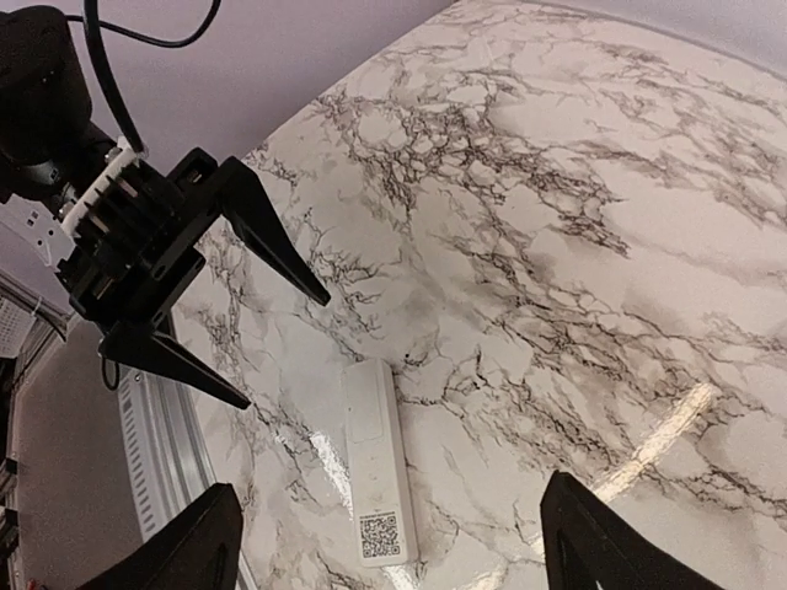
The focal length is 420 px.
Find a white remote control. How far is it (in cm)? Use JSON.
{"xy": [384, 523], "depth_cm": 24.0}
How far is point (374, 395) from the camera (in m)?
0.299
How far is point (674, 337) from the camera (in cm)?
23.7
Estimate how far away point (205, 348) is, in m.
0.436
